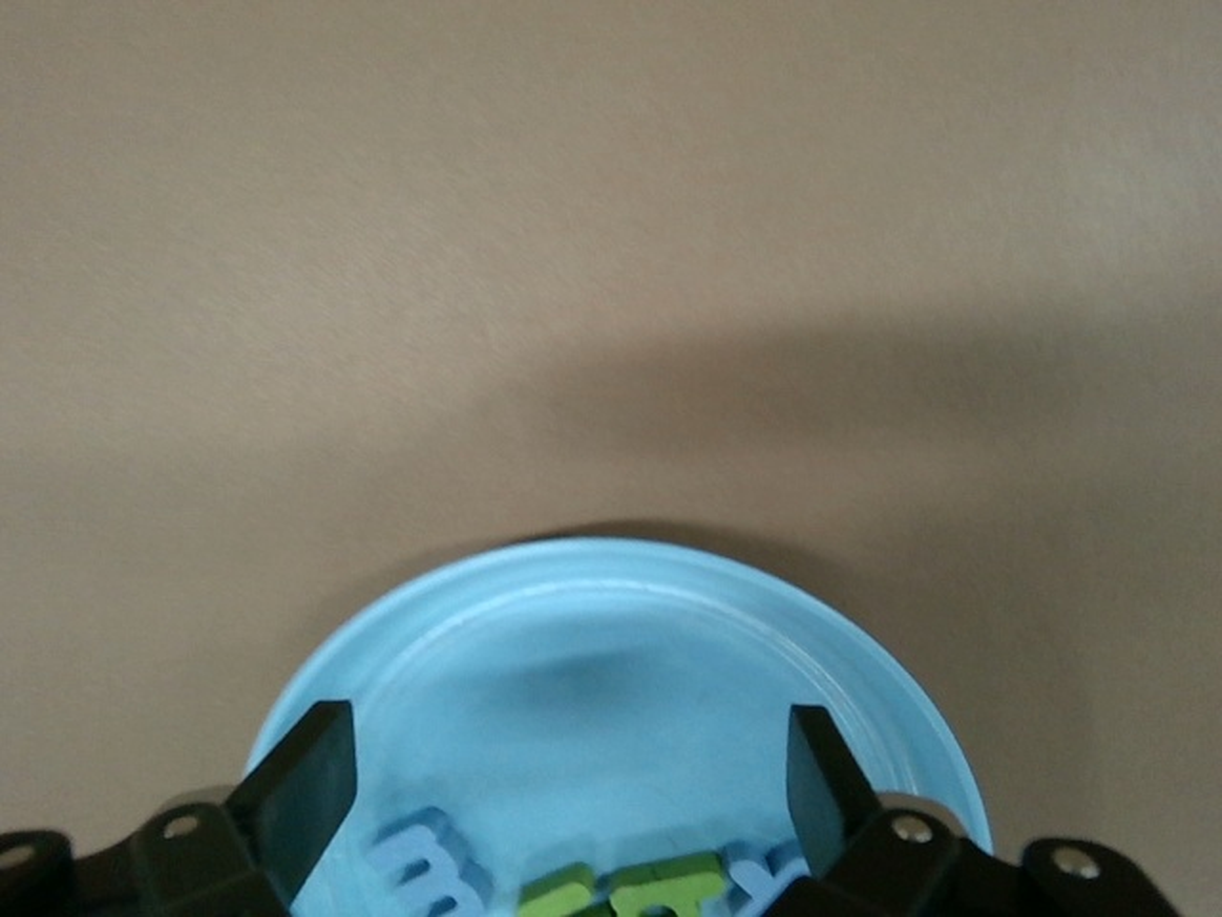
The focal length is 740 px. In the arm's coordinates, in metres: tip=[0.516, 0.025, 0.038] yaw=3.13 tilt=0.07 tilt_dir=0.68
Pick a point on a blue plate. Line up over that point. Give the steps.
Blue plate: pixel (583, 696)
Spot straight below the gripper: (588, 671)
Offset right in the picture ~ -0.002 m
Offset up in the picture ~ -0.008 m
Picture right, in the arm's axes = (cos(yaw), sin(yaw)) = (cos(3.13), sin(3.13)) = (-1.000, 0.012)
Picture up, in the arm's axes = (-sin(yaw), cos(yaw)) = (-0.012, -1.000)
Move = offset right * picture right + offset up * picture up = -0.002 * (-1.000, 0.012) + (-0.008) * (-0.012, -1.000) = (0.002, 0.008) m
Target = tip + move = (0.516, 0.025) + (0.002, 0.008) = (0.518, 0.033) m
Distance to move = sqrt(0.002**2 + 0.008**2) = 0.008 m
Lined up to begin with (within 0.02 m)? 0.008 < 0.02, so yes
